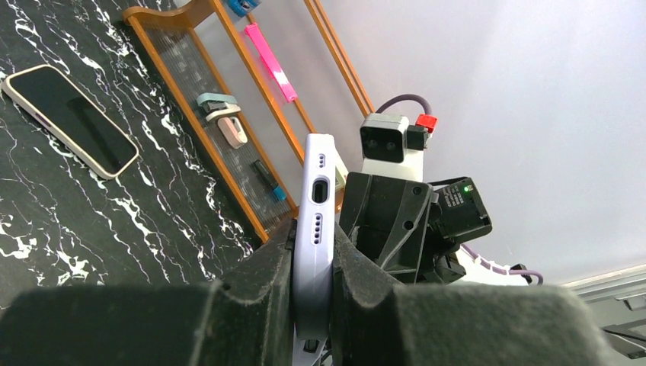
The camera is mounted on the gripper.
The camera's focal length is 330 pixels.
Prompt: How far back from the lens is point [383, 308] in cm? Reply in plain English.
Response: Somewhere near 3.9 cm.

Prompt: how far is point [247, 44] from point [383, 308] in real life
(in cm) Reply in plain English.
Response: My estimate is 64.5 cm.

Prompt: Does point [358, 101] appear deeper in the image than point [342, 93]?
Response: no

Prompt: I'm trying to figure out if point [265, 255] or point [247, 44] is closer to the camera. Which? Reply in plain English.
Response: Point [265, 255], I think.

Prompt: Camera-to-point [570, 23] range in cm? Reply in plain English.
Response: 59.6 cm, roughly.

